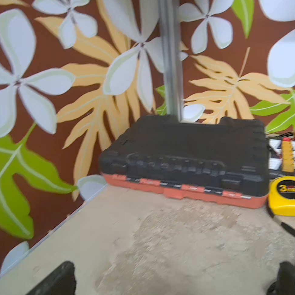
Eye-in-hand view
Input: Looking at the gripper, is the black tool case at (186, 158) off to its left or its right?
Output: right
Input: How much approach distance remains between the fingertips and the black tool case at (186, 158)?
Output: 21.0 cm
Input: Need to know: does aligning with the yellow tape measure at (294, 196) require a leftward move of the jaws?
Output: no
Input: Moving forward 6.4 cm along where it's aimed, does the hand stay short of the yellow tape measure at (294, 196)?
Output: yes
